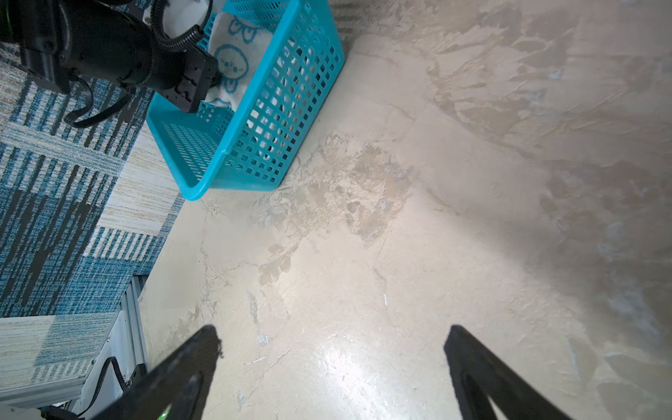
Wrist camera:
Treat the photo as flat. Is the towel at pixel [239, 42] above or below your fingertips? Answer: The towel at pixel [239, 42] appears above the fingertips in the photo.
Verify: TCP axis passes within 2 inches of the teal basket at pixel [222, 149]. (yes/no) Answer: No
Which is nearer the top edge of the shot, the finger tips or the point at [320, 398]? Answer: The finger tips are nearer the top of the shot than the point at [320, 398].
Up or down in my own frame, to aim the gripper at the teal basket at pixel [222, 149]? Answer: Move the gripper up.
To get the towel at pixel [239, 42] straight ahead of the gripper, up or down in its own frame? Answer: It's up in the gripper's frame.
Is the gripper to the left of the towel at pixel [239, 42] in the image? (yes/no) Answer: No
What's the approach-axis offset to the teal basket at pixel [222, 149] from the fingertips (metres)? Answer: 0.156 metres along the approach axis.
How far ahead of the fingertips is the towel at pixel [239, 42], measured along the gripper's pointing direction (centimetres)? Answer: Something like 28.3 centimetres.
